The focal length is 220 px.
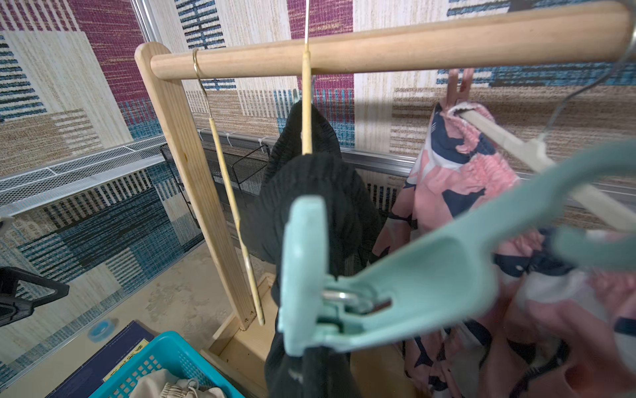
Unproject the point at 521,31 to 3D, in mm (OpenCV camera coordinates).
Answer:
(125, -93, 134)

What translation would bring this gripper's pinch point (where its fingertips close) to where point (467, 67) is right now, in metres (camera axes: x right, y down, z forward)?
(0.107, -0.136, 0.062)

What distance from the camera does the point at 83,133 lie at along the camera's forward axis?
596 millimetres

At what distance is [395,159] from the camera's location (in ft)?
1.396

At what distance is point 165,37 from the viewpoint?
2.131 ft

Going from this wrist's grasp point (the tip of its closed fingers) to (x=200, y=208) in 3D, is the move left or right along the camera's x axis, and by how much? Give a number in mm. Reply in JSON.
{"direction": "left", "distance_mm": 205}

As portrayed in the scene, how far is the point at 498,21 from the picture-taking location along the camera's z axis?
13.9cm

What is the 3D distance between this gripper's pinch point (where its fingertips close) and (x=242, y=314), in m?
0.542

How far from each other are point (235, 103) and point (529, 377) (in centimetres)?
70.0

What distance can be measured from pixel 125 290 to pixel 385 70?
3.221 ft

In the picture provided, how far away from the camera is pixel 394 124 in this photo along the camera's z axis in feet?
1.402

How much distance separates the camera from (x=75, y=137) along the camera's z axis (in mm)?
584

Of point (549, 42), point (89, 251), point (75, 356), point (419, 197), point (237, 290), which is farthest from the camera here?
point (89, 251)

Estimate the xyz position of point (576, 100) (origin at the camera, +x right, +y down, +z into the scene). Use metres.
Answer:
(0.340, -0.117, 0.289)

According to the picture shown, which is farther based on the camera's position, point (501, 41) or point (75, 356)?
point (75, 356)

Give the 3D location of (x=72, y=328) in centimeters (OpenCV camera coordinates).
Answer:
(-71.5, 36.1, 65.8)

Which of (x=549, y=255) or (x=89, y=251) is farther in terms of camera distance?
(x=89, y=251)

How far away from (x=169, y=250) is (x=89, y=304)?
0.809 feet

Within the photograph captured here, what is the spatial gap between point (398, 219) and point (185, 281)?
698mm

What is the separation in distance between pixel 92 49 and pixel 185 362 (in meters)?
0.750

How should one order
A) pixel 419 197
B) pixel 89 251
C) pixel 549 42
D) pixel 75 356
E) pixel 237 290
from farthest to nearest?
pixel 89 251 > pixel 75 356 > pixel 237 290 > pixel 419 197 > pixel 549 42

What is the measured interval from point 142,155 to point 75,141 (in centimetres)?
14.3

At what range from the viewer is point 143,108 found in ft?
2.293

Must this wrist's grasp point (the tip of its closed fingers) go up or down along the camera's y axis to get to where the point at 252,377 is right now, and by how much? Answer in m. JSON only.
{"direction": "down", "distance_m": 0.316}

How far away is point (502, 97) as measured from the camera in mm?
325

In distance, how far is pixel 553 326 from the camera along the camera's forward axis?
0.148 meters

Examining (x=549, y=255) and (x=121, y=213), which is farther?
(x=121, y=213)
